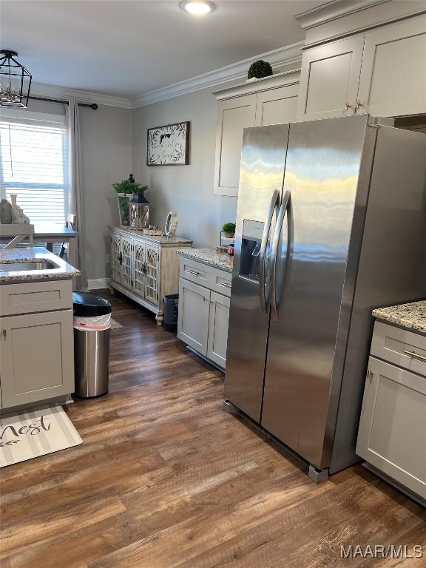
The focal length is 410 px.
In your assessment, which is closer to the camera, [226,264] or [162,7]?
[162,7]

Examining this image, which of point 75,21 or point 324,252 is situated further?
point 75,21

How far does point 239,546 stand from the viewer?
175 centimetres

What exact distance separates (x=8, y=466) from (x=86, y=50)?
10.7 feet

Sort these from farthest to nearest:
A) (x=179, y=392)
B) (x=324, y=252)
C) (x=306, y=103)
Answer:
(x=179, y=392) > (x=306, y=103) > (x=324, y=252)

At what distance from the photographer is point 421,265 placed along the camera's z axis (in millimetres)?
2199

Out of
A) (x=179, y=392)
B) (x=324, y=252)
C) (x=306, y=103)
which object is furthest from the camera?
(x=179, y=392)

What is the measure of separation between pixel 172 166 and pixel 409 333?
373 centimetres

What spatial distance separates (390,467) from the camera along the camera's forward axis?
6.80 feet

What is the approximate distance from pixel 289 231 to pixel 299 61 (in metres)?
1.70

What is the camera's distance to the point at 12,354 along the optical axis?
8.04 feet

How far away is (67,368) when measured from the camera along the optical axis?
267 centimetres

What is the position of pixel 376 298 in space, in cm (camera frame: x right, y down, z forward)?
(82, 7, 206)

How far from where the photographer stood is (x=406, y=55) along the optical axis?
2.00 metres

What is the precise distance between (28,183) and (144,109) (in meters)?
1.77

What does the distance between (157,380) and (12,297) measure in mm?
1277

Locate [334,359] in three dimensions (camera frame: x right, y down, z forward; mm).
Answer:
(596, 372, 2018)

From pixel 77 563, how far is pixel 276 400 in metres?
1.25

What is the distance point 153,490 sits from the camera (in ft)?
6.72

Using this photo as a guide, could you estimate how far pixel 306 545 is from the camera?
1772 millimetres

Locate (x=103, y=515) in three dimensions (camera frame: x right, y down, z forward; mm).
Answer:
(-501, 1054, 1877)

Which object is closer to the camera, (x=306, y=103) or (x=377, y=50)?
(x=377, y=50)

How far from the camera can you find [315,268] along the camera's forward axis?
205 centimetres
